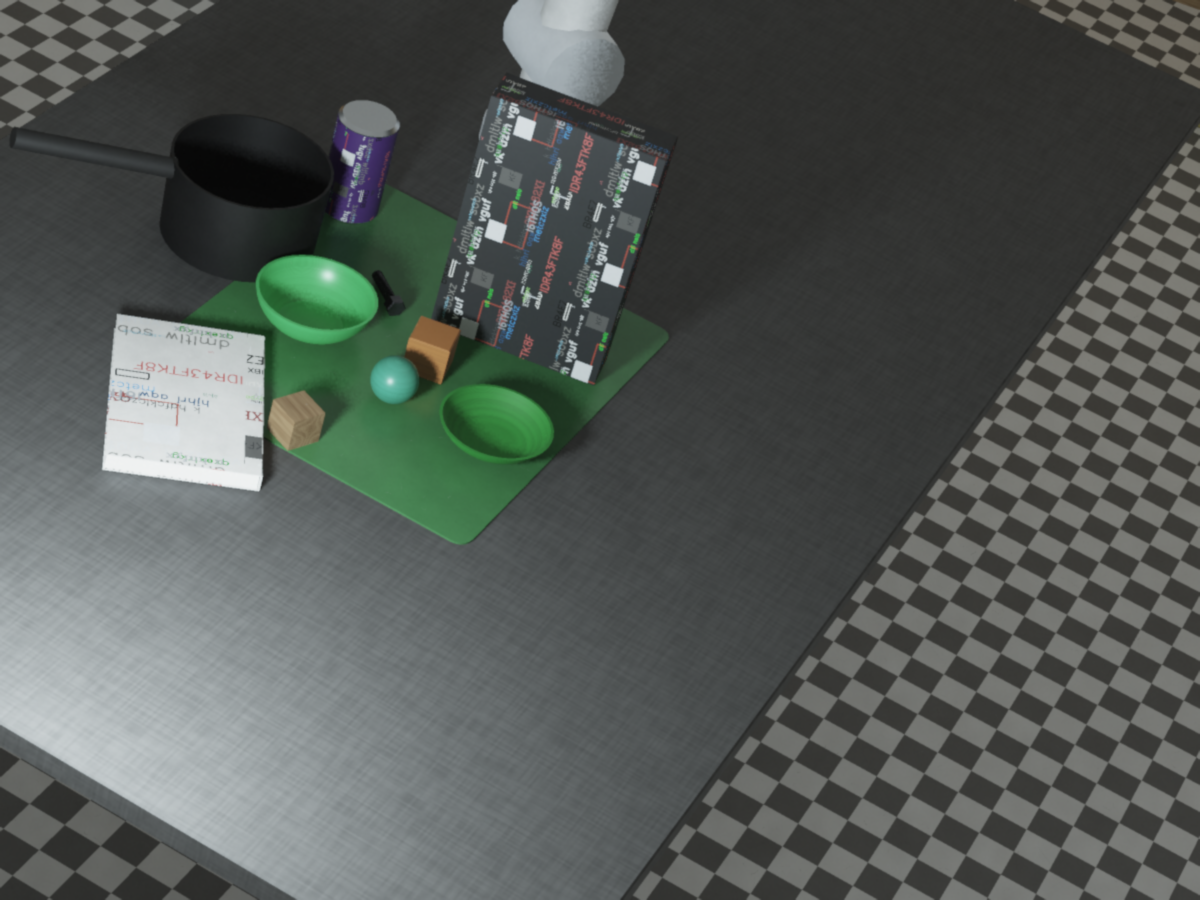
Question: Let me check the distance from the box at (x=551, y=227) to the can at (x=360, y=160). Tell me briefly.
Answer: Best guess: 0.27 meters.

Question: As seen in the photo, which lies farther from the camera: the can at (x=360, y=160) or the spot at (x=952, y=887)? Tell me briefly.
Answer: That would be the spot at (x=952, y=887).

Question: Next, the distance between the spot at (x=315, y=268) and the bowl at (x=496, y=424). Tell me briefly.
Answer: 0.26 meters

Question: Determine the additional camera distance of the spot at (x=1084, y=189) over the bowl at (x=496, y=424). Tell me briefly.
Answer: Something like 0.67 meters.

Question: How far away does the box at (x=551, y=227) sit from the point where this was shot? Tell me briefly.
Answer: 2.81 meters.

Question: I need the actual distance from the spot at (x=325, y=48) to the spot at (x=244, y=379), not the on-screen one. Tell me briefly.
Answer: ~0.68 meters

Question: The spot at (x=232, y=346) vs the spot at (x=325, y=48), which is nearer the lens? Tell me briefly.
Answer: the spot at (x=232, y=346)

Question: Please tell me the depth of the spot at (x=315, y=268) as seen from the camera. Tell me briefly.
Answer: It's roughly 2.89 meters from the lens.

